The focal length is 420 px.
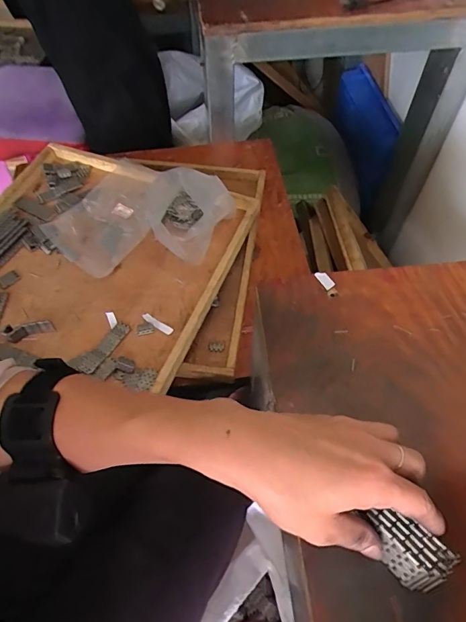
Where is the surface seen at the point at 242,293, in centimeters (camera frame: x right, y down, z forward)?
(1.4, -2.5, 62.0)

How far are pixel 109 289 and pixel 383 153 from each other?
797 millimetres

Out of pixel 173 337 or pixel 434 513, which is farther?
pixel 173 337

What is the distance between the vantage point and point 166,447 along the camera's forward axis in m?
0.238

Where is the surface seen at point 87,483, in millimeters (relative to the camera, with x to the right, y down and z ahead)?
(-161, 191, 470)

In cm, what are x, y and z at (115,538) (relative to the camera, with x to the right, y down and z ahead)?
(-12.5, 24.3, 45.5)

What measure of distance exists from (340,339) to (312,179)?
0.913 m

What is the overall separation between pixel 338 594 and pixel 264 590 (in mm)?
503

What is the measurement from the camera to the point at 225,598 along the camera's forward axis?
47.6 centimetres

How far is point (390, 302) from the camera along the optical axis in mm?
372

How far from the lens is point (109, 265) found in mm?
639

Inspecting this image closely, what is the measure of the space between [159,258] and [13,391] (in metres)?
0.396

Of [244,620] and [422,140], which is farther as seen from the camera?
[422,140]

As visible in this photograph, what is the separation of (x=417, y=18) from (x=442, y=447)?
703 mm

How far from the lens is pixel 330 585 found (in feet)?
0.865

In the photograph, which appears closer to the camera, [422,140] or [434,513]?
[434,513]

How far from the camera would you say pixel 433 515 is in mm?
245

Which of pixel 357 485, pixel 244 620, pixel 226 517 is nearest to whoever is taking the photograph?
pixel 357 485

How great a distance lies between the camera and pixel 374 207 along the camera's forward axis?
1.085 metres

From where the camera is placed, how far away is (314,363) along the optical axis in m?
0.344

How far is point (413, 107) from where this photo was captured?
36.35 inches

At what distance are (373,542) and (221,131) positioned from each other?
799 mm

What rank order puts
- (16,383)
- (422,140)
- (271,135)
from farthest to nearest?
(271,135) > (422,140) > (16,383)
